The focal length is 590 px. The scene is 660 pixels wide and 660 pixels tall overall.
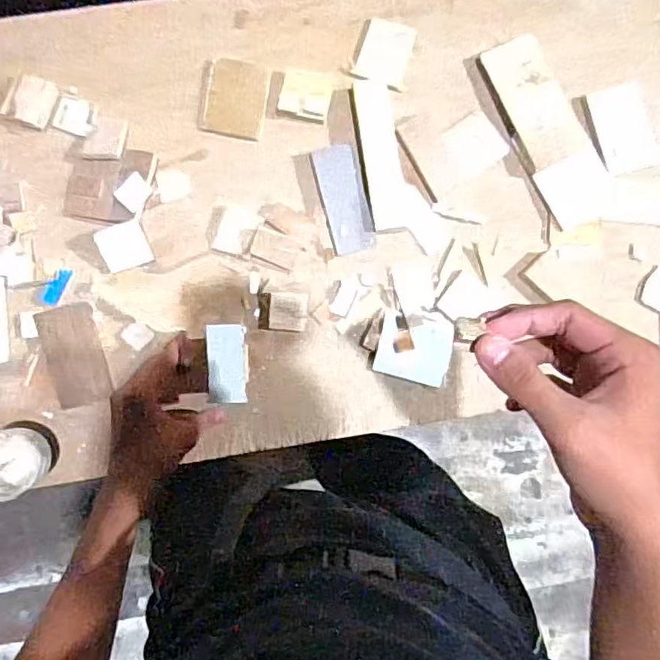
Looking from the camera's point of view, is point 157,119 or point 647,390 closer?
point 647,390

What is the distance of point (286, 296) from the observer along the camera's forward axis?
2.162ft

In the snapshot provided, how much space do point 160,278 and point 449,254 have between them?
328mm

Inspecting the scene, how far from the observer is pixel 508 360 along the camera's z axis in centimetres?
30.1

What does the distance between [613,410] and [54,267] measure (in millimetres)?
574

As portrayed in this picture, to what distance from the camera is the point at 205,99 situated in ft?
2.159

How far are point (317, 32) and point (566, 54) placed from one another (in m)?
0.288

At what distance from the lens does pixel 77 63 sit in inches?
25.37

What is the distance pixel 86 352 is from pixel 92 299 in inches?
2.32

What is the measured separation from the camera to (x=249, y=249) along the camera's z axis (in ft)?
2.136

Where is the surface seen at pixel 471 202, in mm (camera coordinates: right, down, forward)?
(161, -145, 676)

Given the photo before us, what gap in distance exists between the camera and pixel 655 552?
0.285m

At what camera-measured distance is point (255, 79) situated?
65.9cm

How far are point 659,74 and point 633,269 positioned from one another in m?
0.222

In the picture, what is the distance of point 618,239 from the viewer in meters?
0.688

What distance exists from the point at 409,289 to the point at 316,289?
0.105m

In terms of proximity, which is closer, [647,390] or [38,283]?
[647,390]

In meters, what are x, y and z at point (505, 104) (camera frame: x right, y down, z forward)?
(0.197, -0.254, 0.671)

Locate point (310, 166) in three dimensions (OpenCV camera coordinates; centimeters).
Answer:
(-2.2, -18.3, 66.3)

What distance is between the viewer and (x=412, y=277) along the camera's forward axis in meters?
0.672
